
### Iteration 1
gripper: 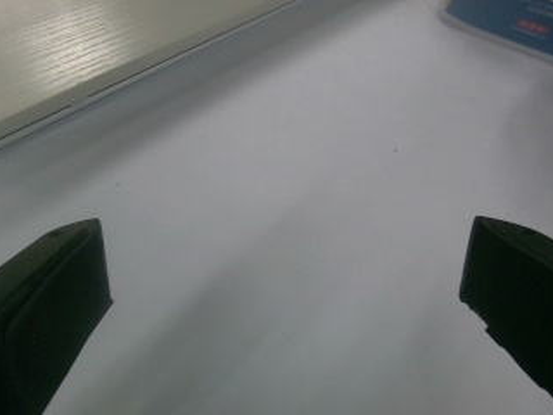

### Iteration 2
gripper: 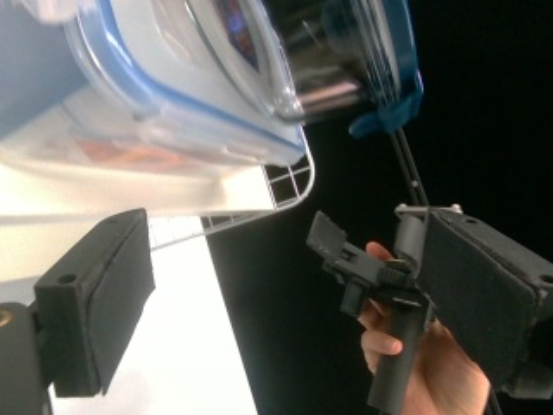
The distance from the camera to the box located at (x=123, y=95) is 10.1 cm.
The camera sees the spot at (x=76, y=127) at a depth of 11.8 cm.
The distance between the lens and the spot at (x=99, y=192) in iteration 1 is 16.2 cm.
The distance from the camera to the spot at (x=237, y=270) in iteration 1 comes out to 15.6 cm.
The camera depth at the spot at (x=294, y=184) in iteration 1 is 18.3 cm.
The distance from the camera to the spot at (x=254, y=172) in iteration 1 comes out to 18.3 cm.
